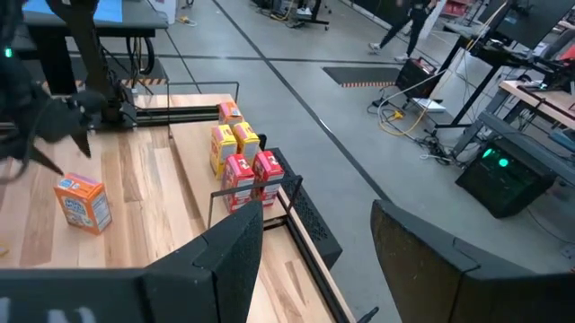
What distance separates the spot at pixel (182, 109) from the camera in cm? 98.1 cm.
What is the depth value of the spot at pixel (210, 88) in cm? 281.7 cm.
What's the straight distance from the spot at pixel (283, 110) over to the spot at pixel (210, 88) in cm? 74.0 cm.
Depth estimate for the spot at pixel (249, 135), please. Use cm. 71.8 cm.
how far is it the spot at pixel (249, 135) to the spot at pixel (172, 39)
Use cm. 330.4 cm.
